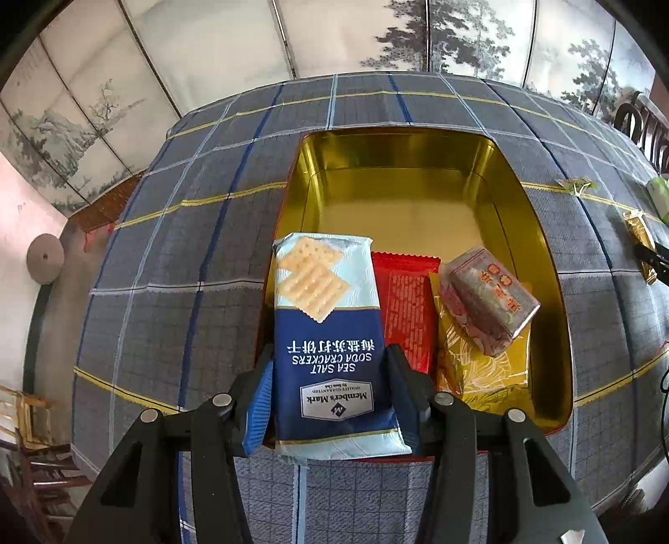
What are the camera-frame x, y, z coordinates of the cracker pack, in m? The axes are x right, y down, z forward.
(-0.001, 0.027, 0.107)
